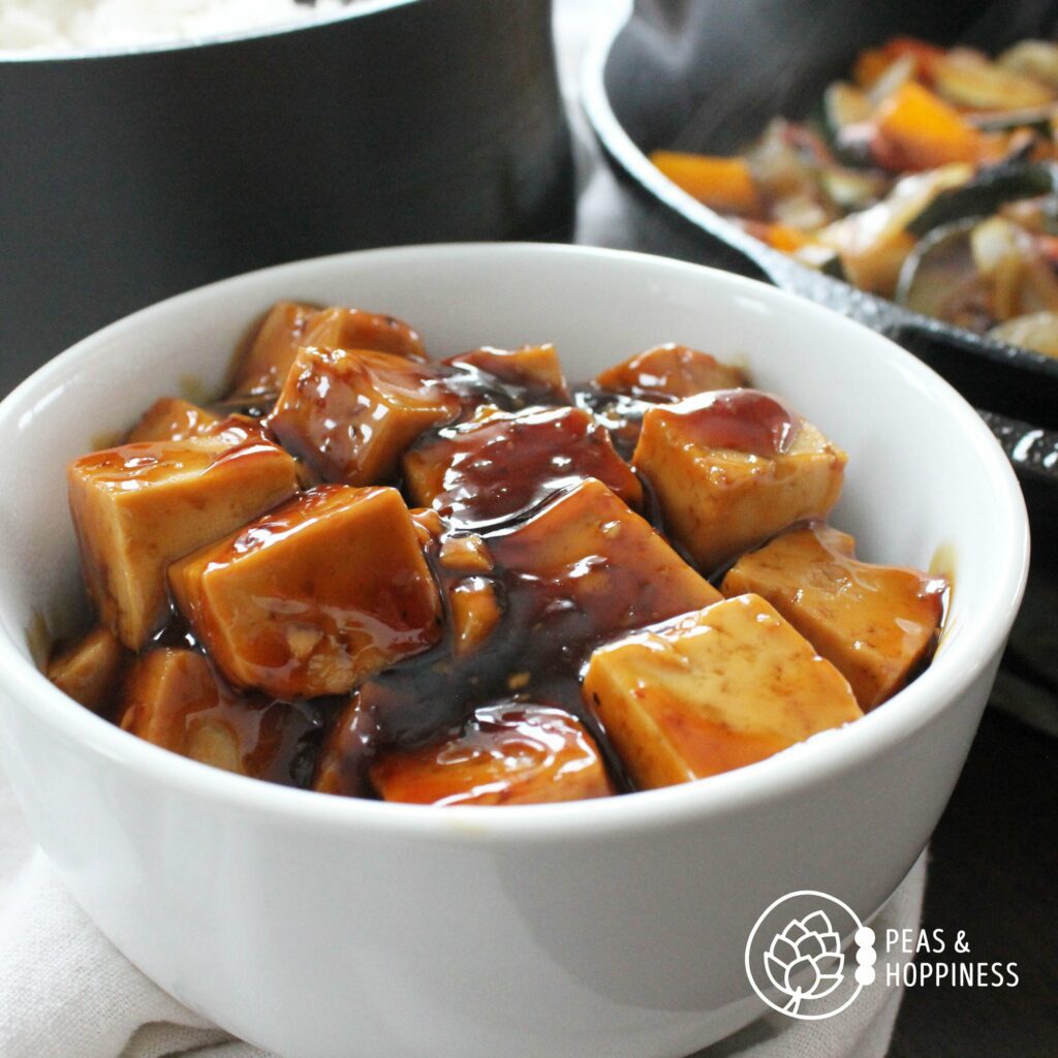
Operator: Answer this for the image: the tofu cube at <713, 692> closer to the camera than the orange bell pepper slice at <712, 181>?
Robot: yes
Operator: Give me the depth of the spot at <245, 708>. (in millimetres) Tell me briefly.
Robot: The spot at <245, 708> is at a depth of 226 mm.
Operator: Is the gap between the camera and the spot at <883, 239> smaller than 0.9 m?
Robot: yes
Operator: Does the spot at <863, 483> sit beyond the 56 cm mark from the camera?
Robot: no
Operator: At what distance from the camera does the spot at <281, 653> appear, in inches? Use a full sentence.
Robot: From the viewpoint of this photo, the spot at <281, 653> is 8.8 in away.
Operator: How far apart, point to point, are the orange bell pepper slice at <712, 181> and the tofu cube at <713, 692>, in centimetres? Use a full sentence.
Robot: The direct distance between the orange bell pepper slice at <712, 181> and the tofu cube at <713, 692> works out to 23.3 cm.
